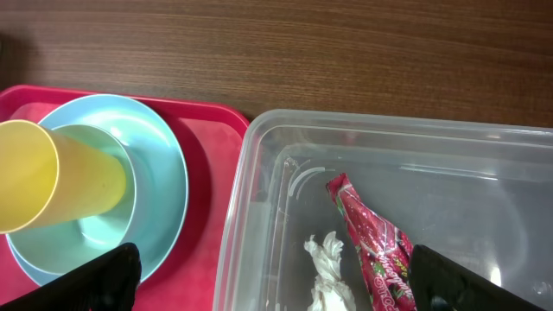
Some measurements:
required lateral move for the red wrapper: Right
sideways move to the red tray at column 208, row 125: 2.5 inches left
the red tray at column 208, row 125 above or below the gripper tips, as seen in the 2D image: Above
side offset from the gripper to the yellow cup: 5.4 inches left
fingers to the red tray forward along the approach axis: 7.1 inches
